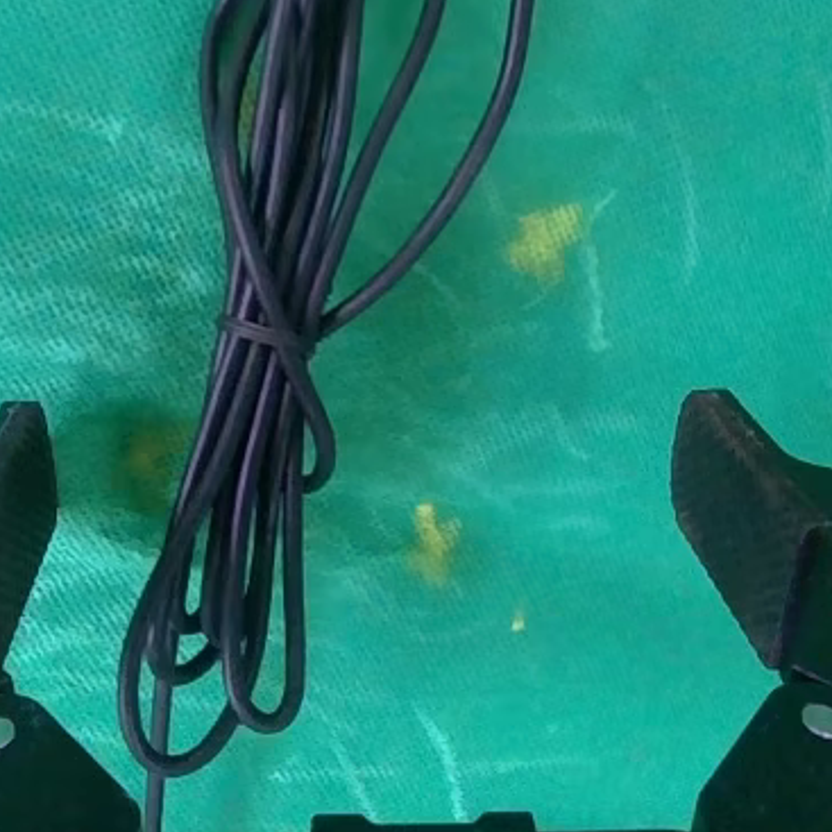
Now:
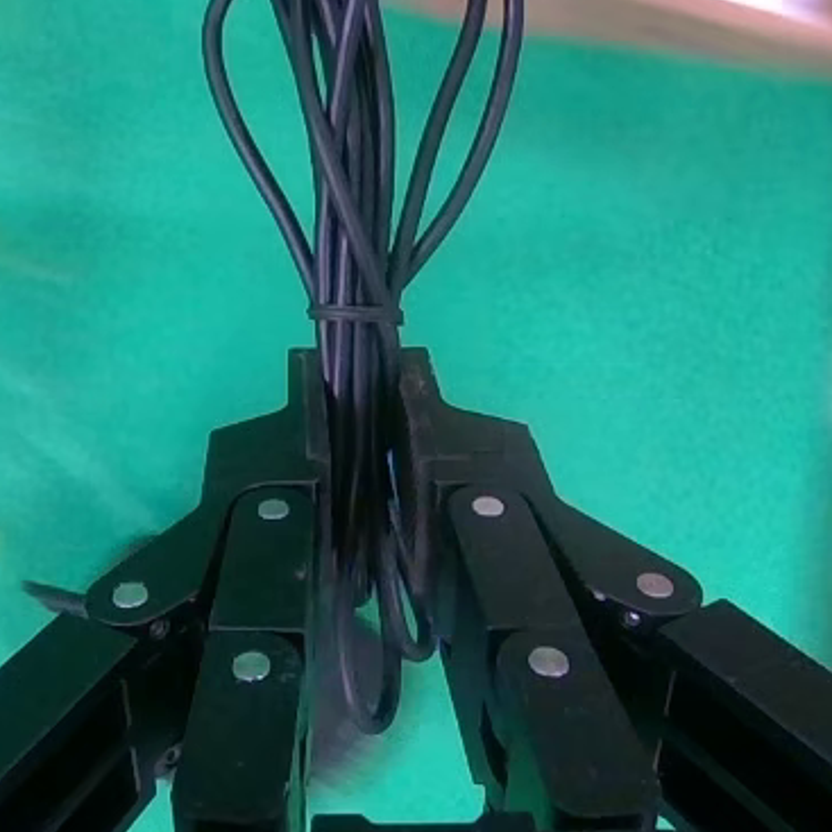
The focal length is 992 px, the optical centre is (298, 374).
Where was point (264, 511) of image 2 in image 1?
on the gripper
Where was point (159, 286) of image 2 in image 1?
[712, 669]
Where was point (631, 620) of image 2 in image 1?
on the gripper
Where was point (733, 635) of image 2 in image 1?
on the gripper
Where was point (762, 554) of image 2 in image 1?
out of view
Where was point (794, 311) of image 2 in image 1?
out of view
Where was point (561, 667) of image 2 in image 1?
on the gripper
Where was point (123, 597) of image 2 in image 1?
on the gripper
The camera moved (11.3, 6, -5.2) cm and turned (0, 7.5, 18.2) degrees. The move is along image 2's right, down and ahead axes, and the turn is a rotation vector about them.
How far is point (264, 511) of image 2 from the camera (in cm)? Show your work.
Same point in image 1: it moves with the camera, so can't triangulate
Depth by eye ≈ 11.4 cm
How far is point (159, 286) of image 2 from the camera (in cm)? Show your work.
Same point in image 1: (712, 669)
Lens distortion: small
Corrected for the turn = (712, 669) rotated by (0, -7.5, -18.2) degrees = (635, 537)
Shift in x = 635 - 159 = 476 px
Pixels from centre = 635 - 298 = 337 px
Depth = (focal length * move right - pixels from centre * move ahead) / shift = (992 * 11.3 - 337 * (-5.2)) / 476 = (11209.6 - (-1752.4)) / 476 = 12962 / 476 = 27.2 cm
